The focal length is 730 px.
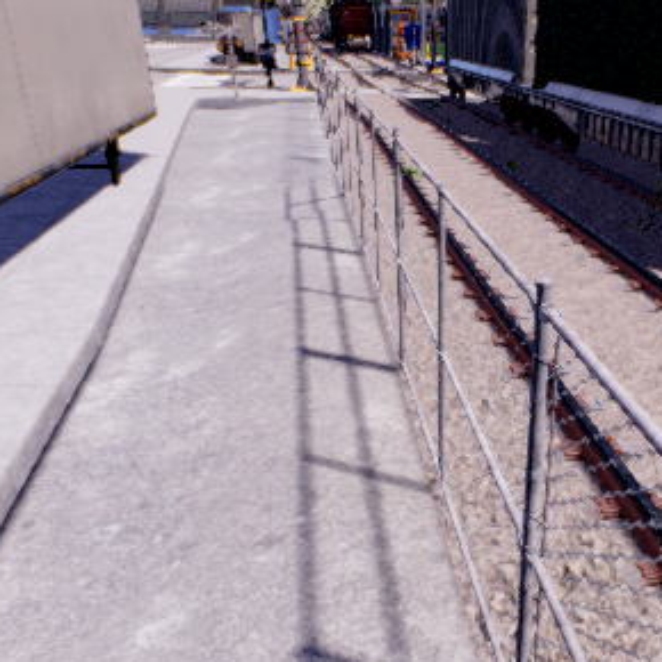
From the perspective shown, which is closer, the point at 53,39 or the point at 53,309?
the point at 53,309

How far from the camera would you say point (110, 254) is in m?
10.8

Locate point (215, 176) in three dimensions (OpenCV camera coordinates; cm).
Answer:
(-249, -356, 1876)

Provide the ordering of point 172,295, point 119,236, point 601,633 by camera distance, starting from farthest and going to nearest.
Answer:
point 119,236, point 172,295, point 601,633

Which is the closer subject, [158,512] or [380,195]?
[158,512]

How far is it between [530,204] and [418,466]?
344 inches

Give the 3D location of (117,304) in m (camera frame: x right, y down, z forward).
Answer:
(-2.61, -0.28, 10.33)

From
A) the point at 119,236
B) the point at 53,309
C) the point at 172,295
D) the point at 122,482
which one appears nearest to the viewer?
the point at 122,482

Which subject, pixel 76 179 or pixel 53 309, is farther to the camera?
pixel 76 179

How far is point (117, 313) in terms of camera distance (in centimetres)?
1000

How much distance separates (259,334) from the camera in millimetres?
8467

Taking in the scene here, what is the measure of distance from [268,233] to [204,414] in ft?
20.2

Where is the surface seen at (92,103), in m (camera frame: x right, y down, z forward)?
(-3.68, -3.62, 13.50)

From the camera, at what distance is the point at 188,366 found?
832 cm

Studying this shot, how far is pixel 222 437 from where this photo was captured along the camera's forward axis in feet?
21.3

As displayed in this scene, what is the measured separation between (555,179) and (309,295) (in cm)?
850

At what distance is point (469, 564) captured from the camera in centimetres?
418

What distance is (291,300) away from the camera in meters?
9.19

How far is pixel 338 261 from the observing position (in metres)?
10.7

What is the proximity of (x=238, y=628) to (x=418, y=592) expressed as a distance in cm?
102

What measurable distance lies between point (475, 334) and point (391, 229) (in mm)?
4693

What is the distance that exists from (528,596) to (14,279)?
27.8 ft

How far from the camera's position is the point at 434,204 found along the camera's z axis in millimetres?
13065
